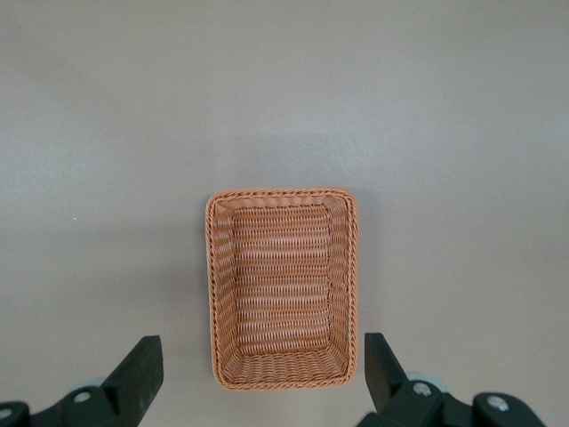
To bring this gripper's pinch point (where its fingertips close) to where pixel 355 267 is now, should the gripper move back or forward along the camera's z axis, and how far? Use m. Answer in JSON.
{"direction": "forward", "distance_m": 0.400}

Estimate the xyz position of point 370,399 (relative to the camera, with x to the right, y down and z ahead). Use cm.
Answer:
(16.0, 35.4, 65.4)

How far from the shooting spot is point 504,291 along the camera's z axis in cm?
63.7

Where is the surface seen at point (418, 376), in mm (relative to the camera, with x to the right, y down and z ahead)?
(250, 308, 649)

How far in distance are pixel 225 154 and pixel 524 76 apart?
0.542 metres

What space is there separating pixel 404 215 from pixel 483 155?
17.6cm

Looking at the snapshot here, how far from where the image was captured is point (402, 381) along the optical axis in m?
0.114

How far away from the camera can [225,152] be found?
60.4 cm

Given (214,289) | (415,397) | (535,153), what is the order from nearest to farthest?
(415,397) < (214,289) < (535,153)

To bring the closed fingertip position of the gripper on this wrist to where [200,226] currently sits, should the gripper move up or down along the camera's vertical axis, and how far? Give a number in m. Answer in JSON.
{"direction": "up", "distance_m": 0.039}

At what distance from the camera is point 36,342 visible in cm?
62.8

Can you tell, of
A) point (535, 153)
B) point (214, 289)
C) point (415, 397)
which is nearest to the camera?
point (415, 397)

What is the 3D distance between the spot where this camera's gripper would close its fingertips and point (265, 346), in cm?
51.2

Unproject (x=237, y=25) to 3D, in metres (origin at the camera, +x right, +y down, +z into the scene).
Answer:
(-0.083, -0.323, 0.583)

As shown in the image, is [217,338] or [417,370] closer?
[217,338]

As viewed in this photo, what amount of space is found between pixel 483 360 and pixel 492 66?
54.1 cm

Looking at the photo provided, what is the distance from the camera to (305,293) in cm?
62.9

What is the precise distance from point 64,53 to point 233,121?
0.309m

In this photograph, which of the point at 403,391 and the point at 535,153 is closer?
the point at 403,391

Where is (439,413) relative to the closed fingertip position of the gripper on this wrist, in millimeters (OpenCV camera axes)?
(54, -4, -68)

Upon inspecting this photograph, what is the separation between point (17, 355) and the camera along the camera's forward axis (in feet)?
2.061

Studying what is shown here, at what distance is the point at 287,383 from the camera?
1.937ft

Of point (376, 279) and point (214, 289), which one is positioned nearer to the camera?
point (214, 289)

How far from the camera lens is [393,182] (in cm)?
61.4

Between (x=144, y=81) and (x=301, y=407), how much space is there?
2.170ft

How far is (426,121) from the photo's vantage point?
1.982 ft

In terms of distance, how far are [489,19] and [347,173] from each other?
35.9 cm
